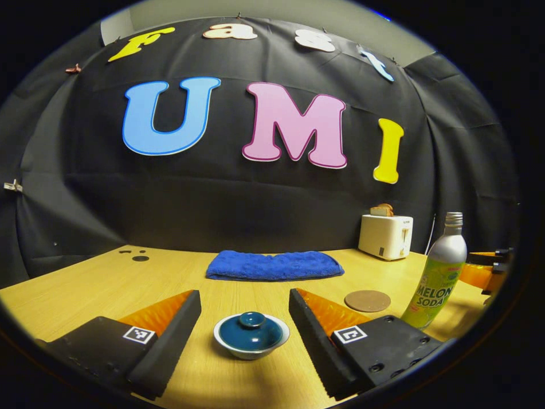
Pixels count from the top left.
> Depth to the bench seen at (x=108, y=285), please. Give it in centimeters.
21.7
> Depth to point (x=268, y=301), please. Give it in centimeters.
29.3
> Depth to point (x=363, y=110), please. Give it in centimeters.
58.1
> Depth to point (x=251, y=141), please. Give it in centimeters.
51.0
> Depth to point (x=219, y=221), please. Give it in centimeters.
53.8
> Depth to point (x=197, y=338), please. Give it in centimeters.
16.2
